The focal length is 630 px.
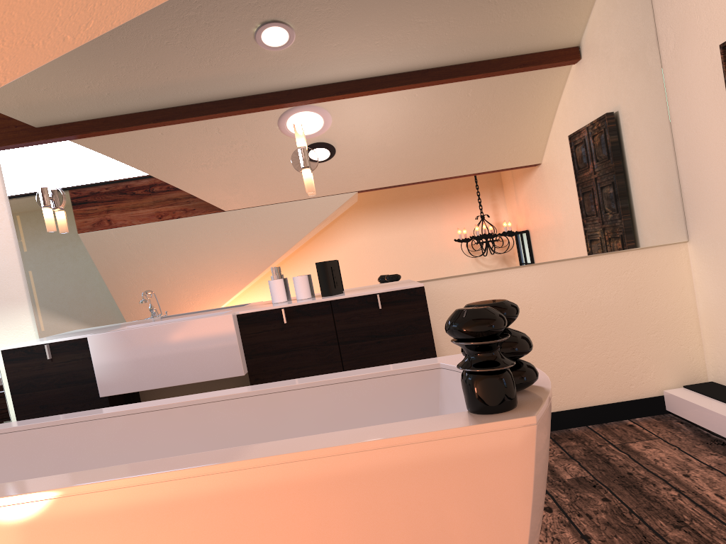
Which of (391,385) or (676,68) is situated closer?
(391,385)

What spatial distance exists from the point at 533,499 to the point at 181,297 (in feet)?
7.47

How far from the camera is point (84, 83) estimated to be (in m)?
3.03

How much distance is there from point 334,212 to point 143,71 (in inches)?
45.0

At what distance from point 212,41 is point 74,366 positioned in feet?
5.44

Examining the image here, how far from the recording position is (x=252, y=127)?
3.05m

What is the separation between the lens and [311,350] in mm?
2733

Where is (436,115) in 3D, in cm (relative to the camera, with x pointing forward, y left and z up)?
(306, -36, 88)

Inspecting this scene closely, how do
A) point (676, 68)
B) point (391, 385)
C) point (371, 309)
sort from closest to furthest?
point (391, 385)
point (371, 309)
point (676, 68)

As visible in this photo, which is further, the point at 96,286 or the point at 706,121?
the point at 96,286

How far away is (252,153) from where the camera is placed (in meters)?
3.05

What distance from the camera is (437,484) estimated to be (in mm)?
1166

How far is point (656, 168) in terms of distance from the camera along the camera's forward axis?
10.1 feet

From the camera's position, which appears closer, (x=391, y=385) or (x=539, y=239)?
(x=391, y=385)

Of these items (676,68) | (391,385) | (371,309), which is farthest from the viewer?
(676,68)

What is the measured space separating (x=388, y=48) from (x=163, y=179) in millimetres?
1266

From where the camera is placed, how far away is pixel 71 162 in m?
3.04

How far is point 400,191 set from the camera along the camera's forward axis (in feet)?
10.0

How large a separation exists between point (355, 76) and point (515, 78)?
2.55 ft

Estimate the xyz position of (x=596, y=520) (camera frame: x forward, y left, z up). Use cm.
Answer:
(214, -80, -76)

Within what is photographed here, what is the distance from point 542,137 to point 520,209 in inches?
14.3

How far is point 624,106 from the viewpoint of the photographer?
10.1 ft

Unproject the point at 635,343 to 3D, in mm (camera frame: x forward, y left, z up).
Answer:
(3128, -1357, -233)
